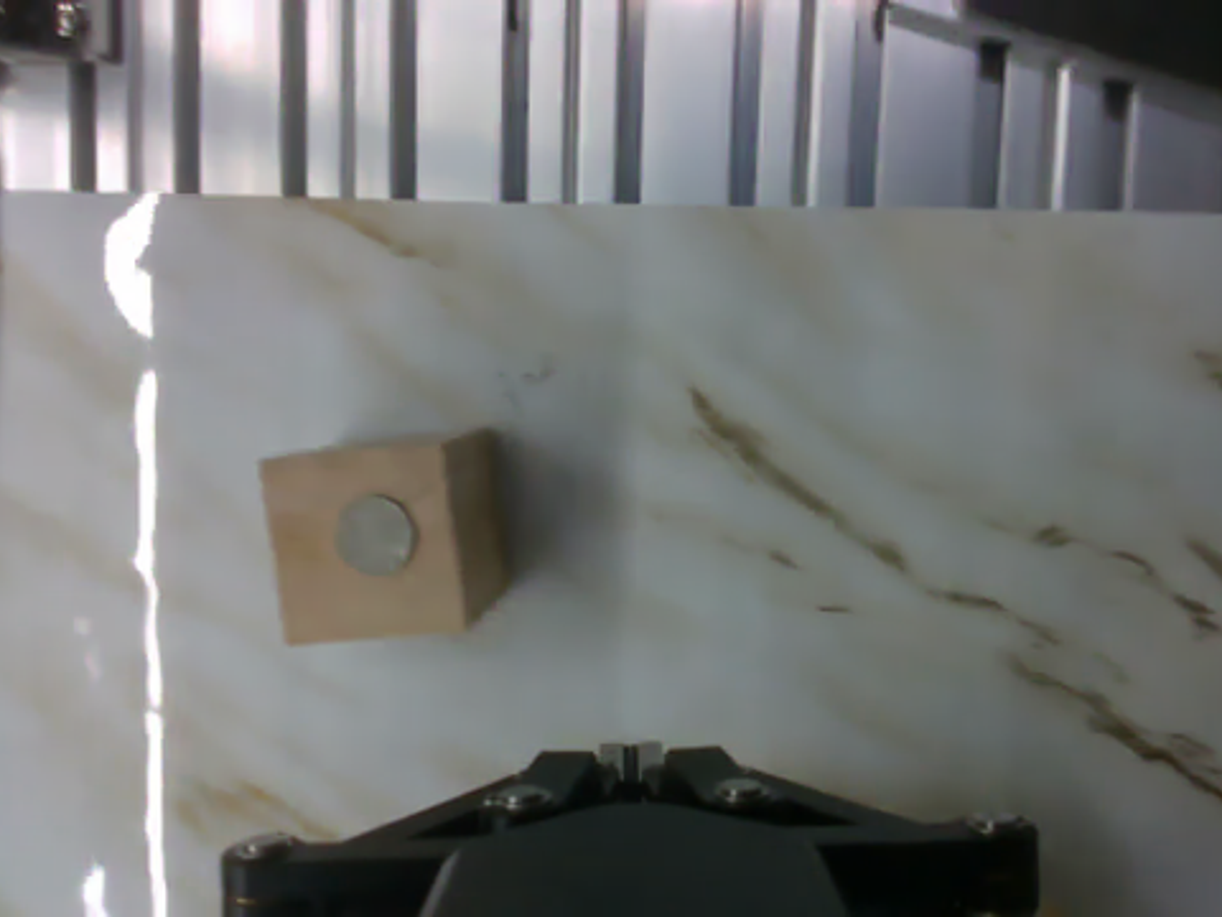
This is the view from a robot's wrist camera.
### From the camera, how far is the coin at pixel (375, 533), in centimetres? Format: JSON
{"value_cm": 35.3}

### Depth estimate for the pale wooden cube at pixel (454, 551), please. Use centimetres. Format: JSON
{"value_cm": 35.2}

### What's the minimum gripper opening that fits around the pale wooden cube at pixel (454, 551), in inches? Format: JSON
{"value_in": 3.0}

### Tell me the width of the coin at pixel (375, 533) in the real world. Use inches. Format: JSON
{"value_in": 1.0}

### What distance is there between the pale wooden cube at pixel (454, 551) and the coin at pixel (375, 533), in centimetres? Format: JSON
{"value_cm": 2.5}

